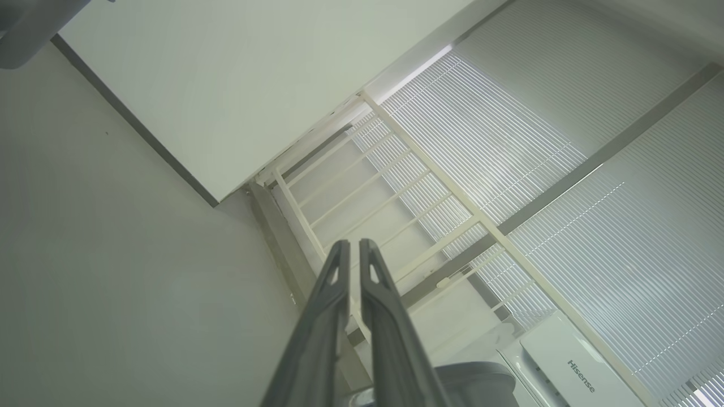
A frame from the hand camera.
**Give me the depth of point (630,110). Report lengths in m. Roughly is fine.**
1.2 metres

**Estimate the camera's range to point (603,251). Report lengths in m. Roughly is fine.**
1.1 metres

**Depth estimate for point (210,178), please. Report lengths in m. Roughly is fine.**
1.4 metres

**Please report the distance between the lens and point (460,82). Report lengths in m. Roughly is fine.**
1.6 metres

**Length of the straight line joining point (593,98) and point (210,178)? Report lengths in m. Roughly is fine.**
2.0 metres

**Tell me how far into the scene point (593,98) sits, measured from the camera. Report lengths in m. Roughly is fine.**
1.3 metres

